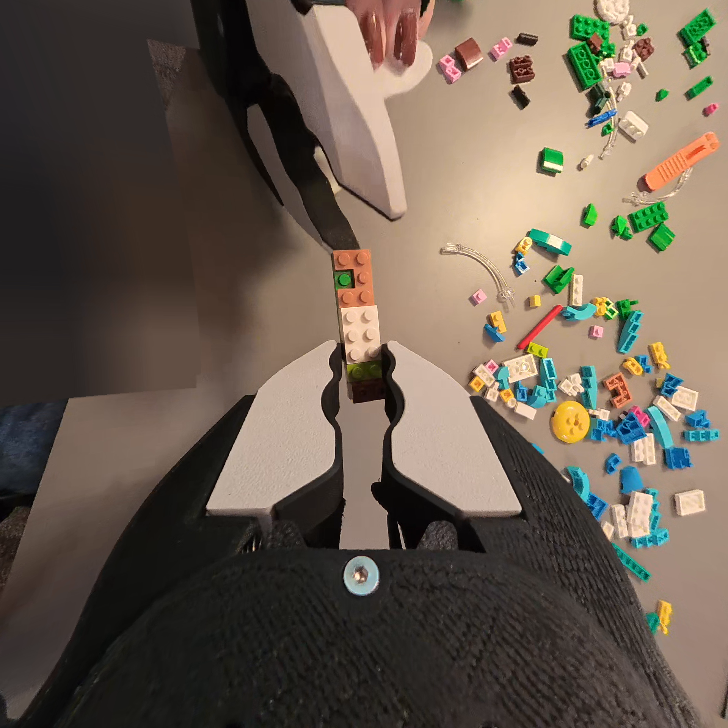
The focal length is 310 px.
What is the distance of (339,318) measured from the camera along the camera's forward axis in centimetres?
13.4

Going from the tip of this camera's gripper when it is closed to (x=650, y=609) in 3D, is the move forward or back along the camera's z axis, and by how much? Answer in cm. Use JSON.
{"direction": "forward", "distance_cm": 10.0}

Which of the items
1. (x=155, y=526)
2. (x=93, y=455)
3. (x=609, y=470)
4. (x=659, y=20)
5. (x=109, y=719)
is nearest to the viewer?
(x=109, y=719)

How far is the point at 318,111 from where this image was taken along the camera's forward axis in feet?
0.308

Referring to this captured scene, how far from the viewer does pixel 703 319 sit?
0.260 meters

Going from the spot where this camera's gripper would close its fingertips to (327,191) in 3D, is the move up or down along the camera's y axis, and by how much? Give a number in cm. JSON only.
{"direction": "up", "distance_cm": 6.9}

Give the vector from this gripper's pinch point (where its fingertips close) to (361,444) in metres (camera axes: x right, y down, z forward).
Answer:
(-0.002, 0.064, 0.064)

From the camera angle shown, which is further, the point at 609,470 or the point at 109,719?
the point at 609,470

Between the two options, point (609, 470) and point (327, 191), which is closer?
point (327, 191)

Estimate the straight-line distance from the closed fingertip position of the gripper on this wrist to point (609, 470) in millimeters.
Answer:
231

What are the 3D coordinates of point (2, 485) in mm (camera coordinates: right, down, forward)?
(-334, 113, 282)

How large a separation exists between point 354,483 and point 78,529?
162 millimetres

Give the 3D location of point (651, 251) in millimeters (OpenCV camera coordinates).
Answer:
(238, -93, 252)

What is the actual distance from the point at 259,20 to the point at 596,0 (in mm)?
322

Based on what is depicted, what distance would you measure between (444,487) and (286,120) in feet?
0.513

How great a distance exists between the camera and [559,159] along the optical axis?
0.234 m

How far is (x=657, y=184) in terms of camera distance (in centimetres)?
24.8

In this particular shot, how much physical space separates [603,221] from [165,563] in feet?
1.089

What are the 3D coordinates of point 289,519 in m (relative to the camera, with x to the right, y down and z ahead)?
(-0.016, 0.033, 0.066)

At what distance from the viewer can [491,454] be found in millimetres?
75

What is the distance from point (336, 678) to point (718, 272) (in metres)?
0.400

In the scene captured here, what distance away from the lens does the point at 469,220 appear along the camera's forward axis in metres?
0.225

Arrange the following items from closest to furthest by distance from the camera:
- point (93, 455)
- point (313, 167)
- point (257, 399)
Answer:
point (257, 399) < point (313, 167) < point (93, 455)

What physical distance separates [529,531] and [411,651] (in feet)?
0.105

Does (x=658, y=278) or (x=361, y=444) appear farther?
(x=658, y=278)

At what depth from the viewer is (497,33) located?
9.12 inches

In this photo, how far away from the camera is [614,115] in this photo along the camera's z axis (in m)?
0.244
